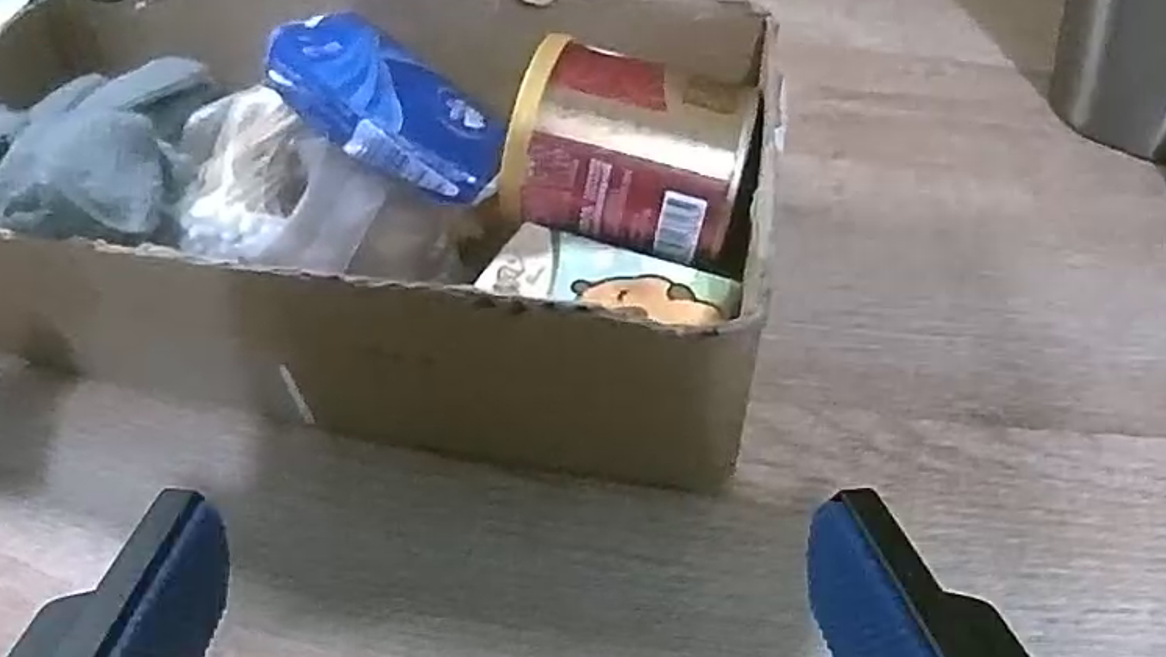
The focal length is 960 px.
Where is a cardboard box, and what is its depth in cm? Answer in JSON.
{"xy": [413, 365], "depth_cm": 21.2}
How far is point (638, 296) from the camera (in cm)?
23.7
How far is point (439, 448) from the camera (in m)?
0.241
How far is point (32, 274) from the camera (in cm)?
22.5
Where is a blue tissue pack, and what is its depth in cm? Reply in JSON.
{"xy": [343, 75], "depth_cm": 25.0}
